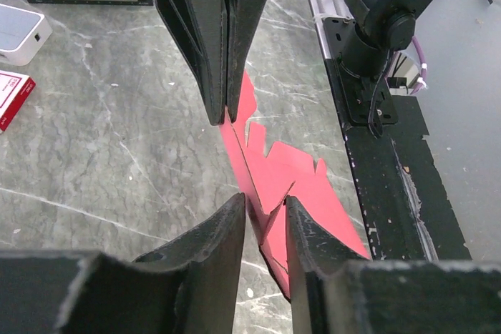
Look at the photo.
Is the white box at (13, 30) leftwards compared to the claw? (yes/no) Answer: yes
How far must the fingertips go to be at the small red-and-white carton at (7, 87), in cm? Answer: 35.7 cm
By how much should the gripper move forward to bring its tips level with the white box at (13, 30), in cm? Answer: 26.7 cm
